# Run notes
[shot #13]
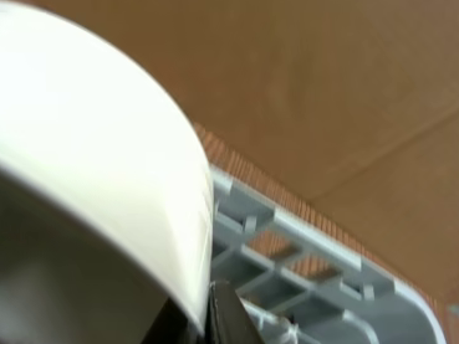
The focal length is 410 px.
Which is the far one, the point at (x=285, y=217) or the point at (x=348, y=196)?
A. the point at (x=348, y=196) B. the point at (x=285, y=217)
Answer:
A.
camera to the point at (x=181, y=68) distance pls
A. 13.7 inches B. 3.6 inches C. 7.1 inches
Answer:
A.
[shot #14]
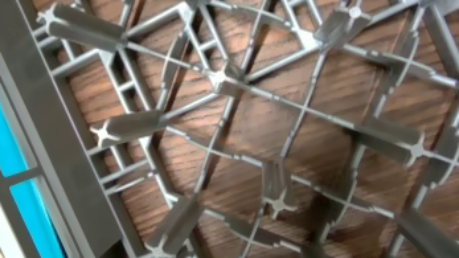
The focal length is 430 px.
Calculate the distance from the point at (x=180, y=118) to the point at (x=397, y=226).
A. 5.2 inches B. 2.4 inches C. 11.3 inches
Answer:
A.
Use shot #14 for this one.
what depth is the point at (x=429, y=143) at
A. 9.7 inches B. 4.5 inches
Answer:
A.
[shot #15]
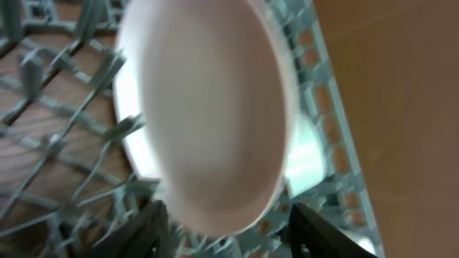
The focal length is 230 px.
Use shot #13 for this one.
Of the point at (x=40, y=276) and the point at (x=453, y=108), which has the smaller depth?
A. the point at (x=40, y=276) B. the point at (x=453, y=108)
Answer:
A.
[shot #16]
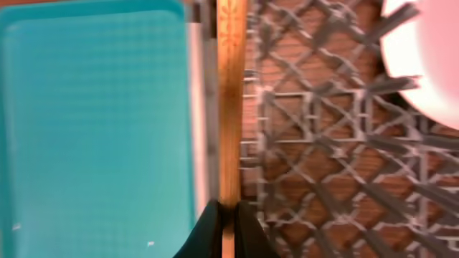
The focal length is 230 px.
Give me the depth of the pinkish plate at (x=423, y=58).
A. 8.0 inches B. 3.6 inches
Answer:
A.
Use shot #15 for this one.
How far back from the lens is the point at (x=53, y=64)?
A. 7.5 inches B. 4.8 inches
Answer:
A.
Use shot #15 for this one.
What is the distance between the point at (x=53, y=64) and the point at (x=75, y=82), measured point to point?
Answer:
0.8 inches
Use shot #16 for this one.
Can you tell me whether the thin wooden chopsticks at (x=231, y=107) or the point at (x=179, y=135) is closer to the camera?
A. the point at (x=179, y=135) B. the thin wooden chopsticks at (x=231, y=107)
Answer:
B.
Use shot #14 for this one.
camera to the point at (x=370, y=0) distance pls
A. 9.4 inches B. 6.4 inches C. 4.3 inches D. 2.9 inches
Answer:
A.
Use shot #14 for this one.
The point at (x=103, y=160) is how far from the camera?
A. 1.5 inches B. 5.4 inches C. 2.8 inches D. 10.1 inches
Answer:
D.
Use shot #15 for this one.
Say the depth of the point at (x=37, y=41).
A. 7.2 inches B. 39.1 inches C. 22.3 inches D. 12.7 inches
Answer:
A.
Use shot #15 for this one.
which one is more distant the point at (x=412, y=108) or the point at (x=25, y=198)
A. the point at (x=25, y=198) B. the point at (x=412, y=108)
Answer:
B.
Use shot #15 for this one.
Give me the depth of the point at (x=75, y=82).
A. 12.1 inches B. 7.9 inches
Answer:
B.
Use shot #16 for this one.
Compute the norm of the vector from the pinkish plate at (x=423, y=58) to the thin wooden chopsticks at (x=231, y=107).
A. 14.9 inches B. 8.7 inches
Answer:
B.
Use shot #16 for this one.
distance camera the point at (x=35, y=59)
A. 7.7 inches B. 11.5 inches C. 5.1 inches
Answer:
B.
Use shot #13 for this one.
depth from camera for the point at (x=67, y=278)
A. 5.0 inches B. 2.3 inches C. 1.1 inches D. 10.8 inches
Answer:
A.
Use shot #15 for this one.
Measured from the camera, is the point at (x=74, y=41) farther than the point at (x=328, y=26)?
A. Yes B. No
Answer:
B.
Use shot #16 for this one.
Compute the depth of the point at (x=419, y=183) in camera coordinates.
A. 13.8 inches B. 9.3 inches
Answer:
B.
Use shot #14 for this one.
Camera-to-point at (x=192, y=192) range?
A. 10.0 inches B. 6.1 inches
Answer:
A.
